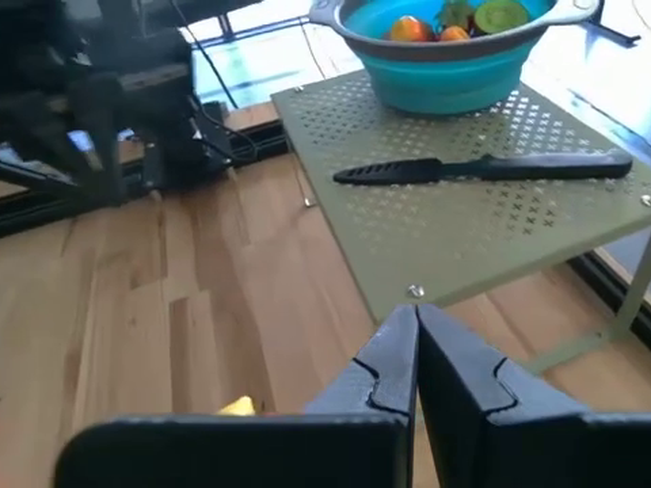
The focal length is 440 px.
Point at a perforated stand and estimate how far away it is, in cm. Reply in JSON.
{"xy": [506, 204], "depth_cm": 30.8}
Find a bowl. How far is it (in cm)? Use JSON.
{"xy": [445, 61], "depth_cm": 32.4}
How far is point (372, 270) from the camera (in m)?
0.278
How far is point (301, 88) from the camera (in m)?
0.461
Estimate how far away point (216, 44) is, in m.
3.383
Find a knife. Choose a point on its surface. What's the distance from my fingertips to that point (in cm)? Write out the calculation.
Where the fingertips would meet: pixel (421, 317), depth: about 10.9 cm
Knife: pixel (480, 168), depth: about 32.8 cm
Ahead = object depth - fingertip depth = 32.8 - 10.9 = 21.9 cm
Right of the fingertips: about 6.6 cm
Down from the fingertips: about -7.4 cm
Distance = sqrt(ahead^2 + right^2 + down^2) = sqrt(21.9^2 + 6.6^2 + (-7.4)^2) = 24.0 cm
